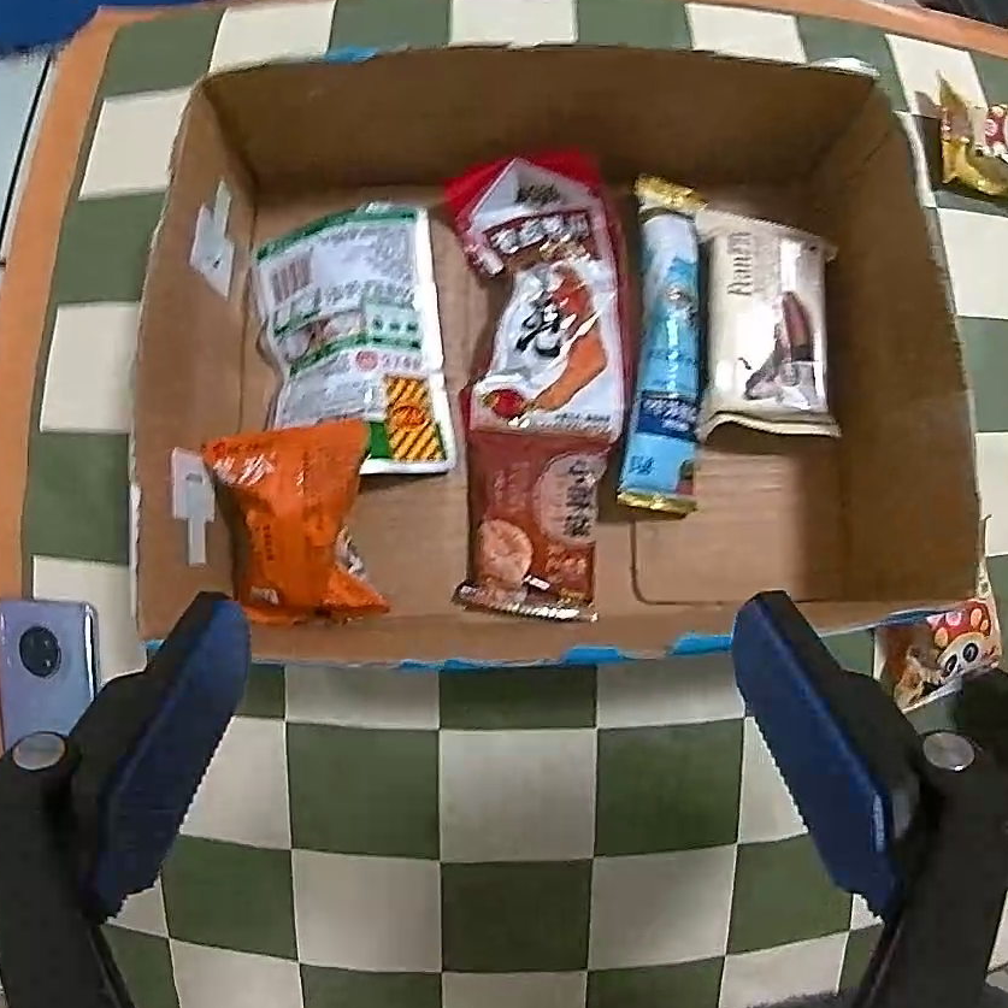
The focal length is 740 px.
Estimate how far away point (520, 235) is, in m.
0.374
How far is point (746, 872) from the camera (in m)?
0.320
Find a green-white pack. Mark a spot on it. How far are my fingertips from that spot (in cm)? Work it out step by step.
Where the fingertips would meet: pixel (486, 590), depth ≈ 13.1 cm
Green-white pack: pixel (351, 326), depth ≈ 34.6 cm
Forward = object depth − fingertip depth = 34.6 − 13.1 = 21.5 cm
Right of the fingertips ≈ -6.4 cm
Down from the fingertips ≈ -6.8 cm
Distance = √(forward² + right² + down²) = √(21.5² + (-6.4)² + (-6.8)²) = 23.4 cm
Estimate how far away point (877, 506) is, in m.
0.325
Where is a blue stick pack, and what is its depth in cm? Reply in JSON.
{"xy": [670, 351], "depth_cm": 34.9}
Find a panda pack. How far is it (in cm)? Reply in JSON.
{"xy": [947, 652], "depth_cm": 31.4}
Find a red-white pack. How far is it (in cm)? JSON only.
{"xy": [549, 302], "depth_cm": 36.7}
